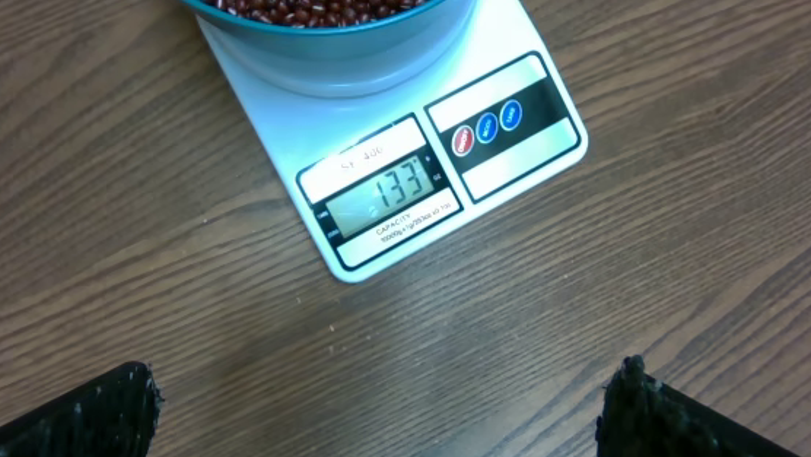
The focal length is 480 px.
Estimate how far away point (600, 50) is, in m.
0.268
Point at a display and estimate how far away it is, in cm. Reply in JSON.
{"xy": [397, 186], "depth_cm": 23.7}
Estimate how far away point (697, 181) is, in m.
0.265
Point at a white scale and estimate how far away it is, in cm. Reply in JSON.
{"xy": [413, 133], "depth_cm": 23.7}
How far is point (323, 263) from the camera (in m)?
0.250
